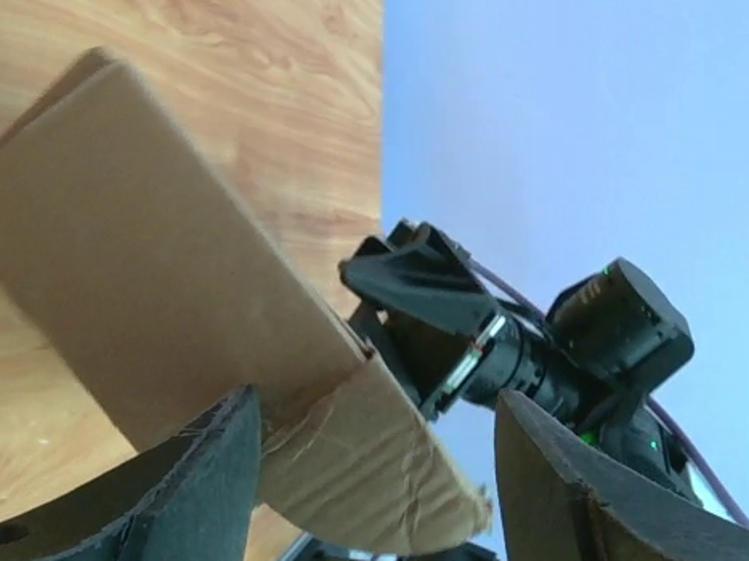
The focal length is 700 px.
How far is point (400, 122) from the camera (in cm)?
80.7
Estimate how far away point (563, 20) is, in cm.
75.2
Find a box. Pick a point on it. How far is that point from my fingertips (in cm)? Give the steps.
Where the fingertips would meet: pixel (376, 394), depth ≈ 14.9 cm
Box: pixel (122, 242), depth ≈ 14.1 cm
Forward = object depth − fingertip depth = 14.1 − 14.9 = -0.8 cm
Right of the fingertips ≈ -5.2 cm
Down from the fingertips ≈ -3.2 cm
Total distance = √(forward² + right² + down²) = √((-0.8)² + (-5.2)² + (-3.2)²) = 6.2 cm
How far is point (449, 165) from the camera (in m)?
0.798
